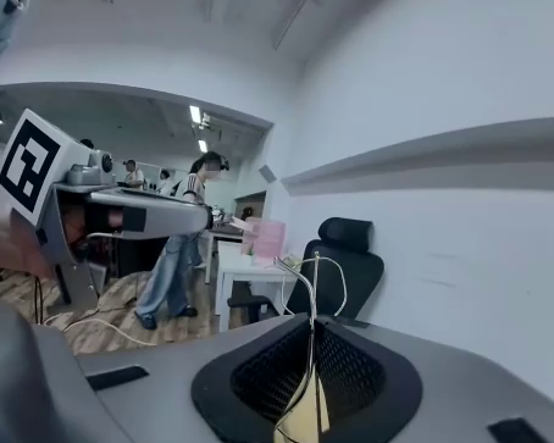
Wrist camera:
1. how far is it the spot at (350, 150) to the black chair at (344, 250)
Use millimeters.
530
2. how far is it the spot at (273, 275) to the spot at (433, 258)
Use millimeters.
856
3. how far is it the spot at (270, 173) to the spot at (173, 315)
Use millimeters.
1674
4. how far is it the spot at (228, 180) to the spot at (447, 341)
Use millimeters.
6033
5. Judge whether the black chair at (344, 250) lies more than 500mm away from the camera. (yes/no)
Yes.
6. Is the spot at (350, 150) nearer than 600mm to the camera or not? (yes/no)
No.
